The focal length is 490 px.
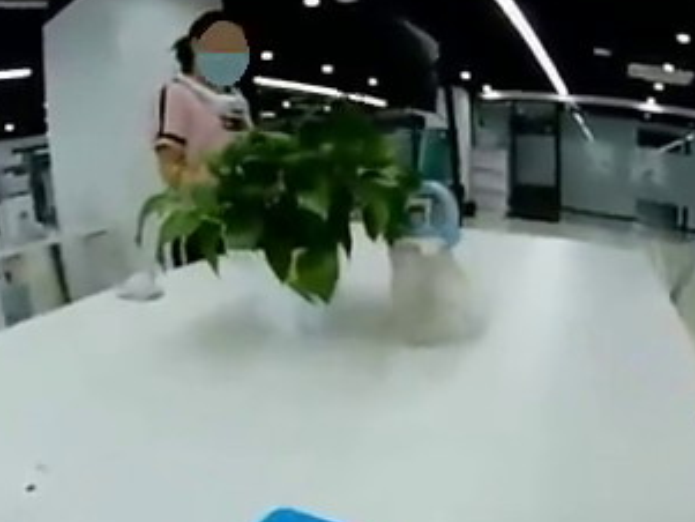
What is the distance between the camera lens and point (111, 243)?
3040mm

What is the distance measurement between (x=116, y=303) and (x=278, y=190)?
51.8cm

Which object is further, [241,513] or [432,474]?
[432,474]

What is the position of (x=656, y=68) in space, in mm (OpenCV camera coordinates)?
(3555, -2396, 4485)

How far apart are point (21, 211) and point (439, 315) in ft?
10.560

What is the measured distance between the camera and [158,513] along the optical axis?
315 millimetres

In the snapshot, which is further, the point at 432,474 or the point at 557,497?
the point at 432,474

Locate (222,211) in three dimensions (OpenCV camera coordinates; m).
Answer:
(-0.165, -0.070, 0.640)

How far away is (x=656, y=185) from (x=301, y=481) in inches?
240.96

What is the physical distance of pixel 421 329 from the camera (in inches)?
25.99

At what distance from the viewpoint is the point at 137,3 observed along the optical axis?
10.040 ft

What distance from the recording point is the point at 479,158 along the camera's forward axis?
5.810m

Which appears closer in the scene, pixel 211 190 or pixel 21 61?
pixel 211 190

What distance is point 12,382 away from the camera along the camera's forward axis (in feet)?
1.789

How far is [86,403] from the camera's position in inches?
19.32

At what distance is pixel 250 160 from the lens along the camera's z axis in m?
0.633

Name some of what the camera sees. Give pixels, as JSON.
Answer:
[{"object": "person", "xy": [211, 109]}]

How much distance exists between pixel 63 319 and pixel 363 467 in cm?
71.7
